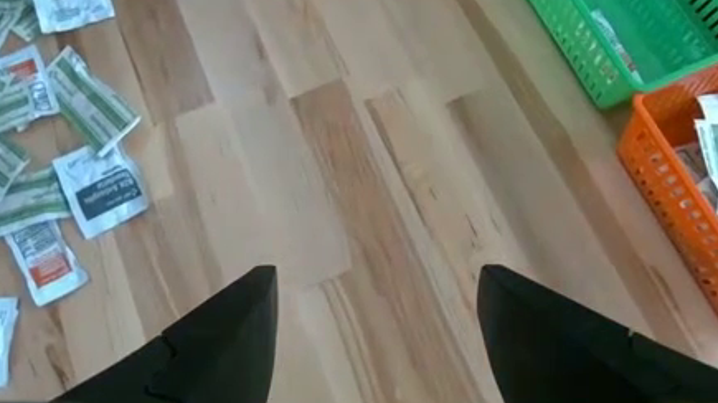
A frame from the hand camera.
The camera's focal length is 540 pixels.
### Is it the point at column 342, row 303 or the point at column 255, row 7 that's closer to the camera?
The point at column 342, row 303.

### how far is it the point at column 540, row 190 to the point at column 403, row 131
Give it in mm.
91 millimeters.

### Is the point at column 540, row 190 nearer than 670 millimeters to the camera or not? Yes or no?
Yes.

